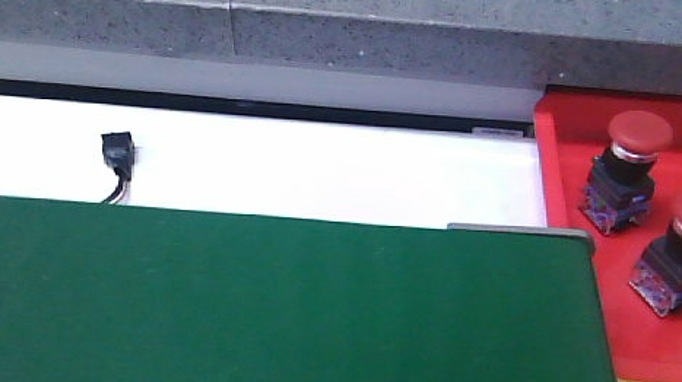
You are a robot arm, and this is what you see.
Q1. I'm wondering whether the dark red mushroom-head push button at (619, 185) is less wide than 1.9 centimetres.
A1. No.

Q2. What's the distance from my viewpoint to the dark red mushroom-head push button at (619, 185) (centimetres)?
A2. 45.5 centimetres.

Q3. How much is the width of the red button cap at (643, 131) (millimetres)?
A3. 36 millimetres.

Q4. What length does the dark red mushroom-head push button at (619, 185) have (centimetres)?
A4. 8.1 centimetres.

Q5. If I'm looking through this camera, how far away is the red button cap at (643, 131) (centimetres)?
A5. 43.2 centimetres.

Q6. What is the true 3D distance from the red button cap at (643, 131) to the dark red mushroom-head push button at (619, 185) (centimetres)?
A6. 3.8 centimetres.

